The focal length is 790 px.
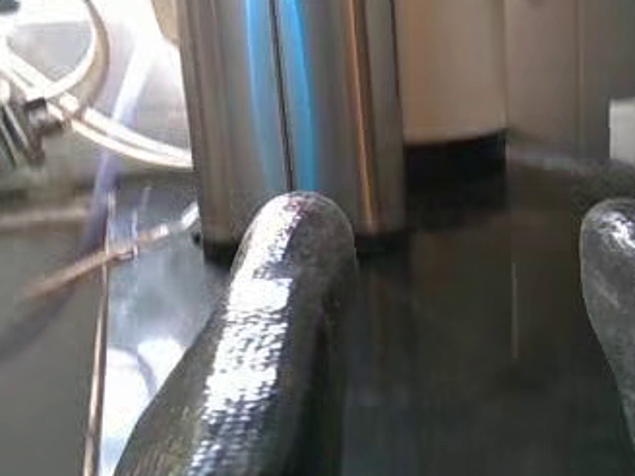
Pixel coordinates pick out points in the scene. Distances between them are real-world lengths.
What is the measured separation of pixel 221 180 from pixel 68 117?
112 millimetres

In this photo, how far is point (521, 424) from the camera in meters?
0.240

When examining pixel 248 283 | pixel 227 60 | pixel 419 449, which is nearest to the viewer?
pixel 248 283

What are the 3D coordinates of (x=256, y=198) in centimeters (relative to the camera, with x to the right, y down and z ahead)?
(-3.0, -1.9, 39.7)

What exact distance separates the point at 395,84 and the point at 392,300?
11.8cm

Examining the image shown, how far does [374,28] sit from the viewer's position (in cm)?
37.7

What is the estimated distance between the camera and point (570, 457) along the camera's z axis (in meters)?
0.221

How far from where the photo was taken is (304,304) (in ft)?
0.247

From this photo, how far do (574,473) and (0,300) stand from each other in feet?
1.490

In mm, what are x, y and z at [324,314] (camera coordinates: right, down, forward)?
(1, 8, 77)

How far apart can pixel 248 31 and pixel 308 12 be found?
31 mm

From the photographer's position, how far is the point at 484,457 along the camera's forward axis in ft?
0.741

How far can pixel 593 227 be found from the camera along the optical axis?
0.094 metres

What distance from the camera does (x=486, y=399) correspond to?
0.255 meters

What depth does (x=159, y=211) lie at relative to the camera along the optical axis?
0.495 meters

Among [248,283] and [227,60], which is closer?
[248,283]

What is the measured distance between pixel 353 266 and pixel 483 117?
17.24 inches

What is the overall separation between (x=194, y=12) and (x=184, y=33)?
0.044ft

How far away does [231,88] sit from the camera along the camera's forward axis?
383 millimetres

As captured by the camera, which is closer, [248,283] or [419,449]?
[248,283]

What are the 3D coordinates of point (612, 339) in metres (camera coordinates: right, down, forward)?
(0.035, 0.012, 0.091)

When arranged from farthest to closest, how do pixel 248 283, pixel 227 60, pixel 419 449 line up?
pixel 227 60 → pixel 419 449 → pixel 248 283
